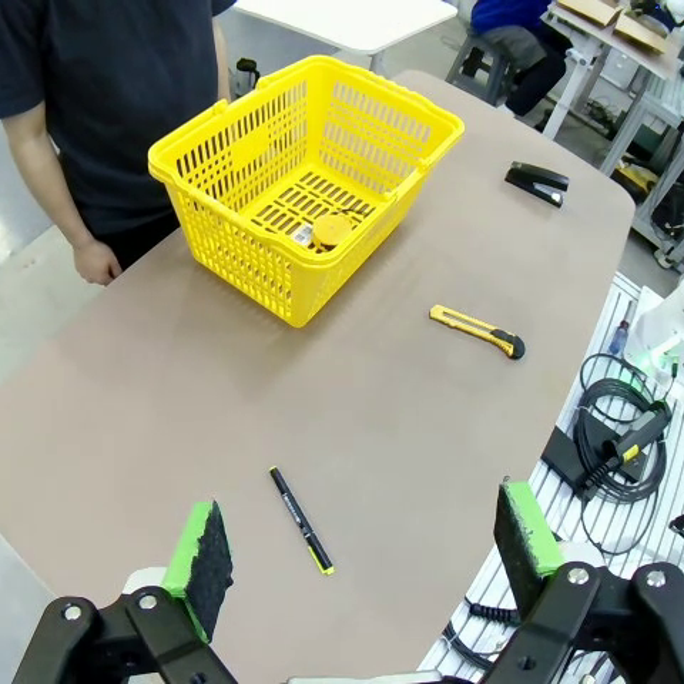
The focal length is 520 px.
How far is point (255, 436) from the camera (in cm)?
58.9
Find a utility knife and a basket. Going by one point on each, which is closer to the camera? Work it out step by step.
Utility knife: pixel (479, 331), depth: about 69.8 cm
Basket: pixel (231, 245), depth: about 57.5 cm
Depths: 57.5 < 69.8
Closer: basket
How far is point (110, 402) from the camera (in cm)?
58.1
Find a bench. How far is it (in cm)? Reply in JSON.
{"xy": [302, 405], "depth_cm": 61.6}
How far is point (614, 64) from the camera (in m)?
2.936
